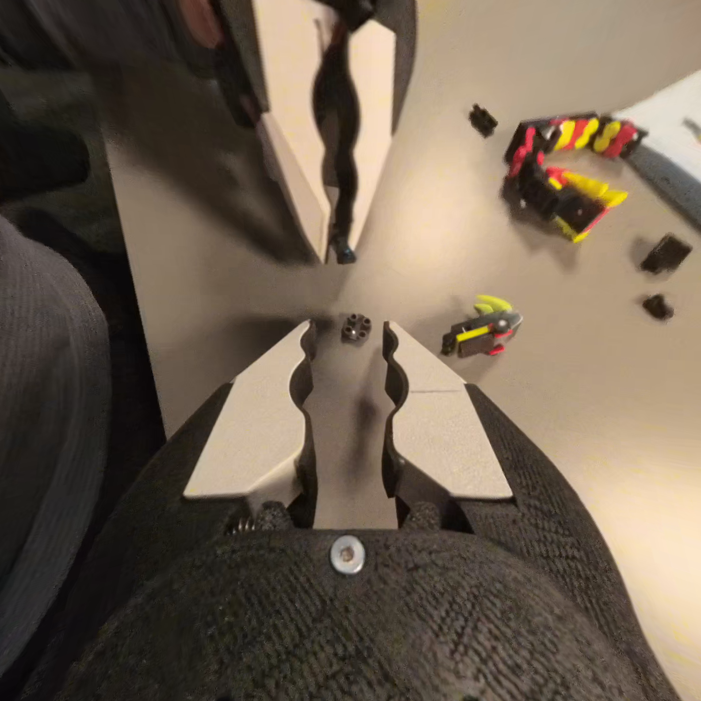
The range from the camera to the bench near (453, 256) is 17.7 centimeters.
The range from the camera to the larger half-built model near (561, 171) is 16.7 centimeters.
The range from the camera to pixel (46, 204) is 102.8 centimeters.
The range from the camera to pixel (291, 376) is 9.7 centimeters.
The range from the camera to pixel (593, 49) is 22.2 centimeters.
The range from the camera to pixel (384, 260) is 17.7 centimeters.
